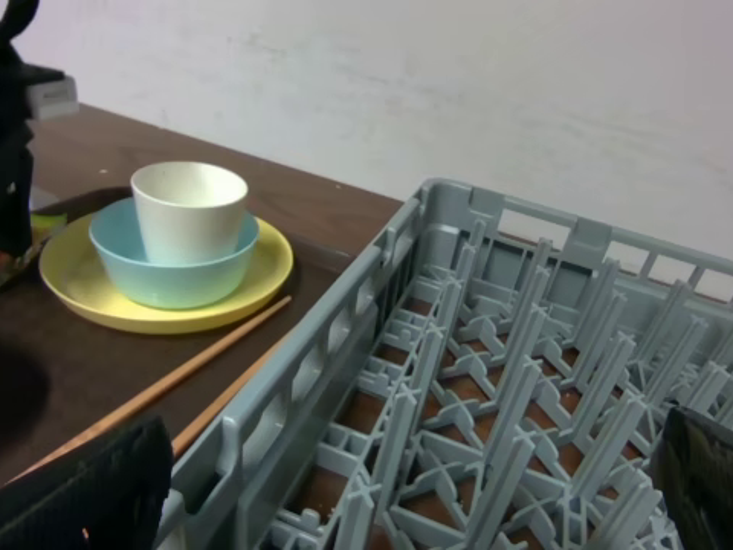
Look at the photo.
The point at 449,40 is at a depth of five hundred thirty-two millimetres.
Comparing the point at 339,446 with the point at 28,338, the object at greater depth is the point at 28,338.
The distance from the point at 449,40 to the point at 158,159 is three hundred seventy-seven millimetres.
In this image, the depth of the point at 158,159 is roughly six hundred twenty-eight millimetres.
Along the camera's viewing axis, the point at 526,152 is five hundred forty-nine millimetres out.
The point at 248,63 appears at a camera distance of six hundred thirty-four millimetres.
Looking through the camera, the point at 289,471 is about two hundred forty-four millimetres away.
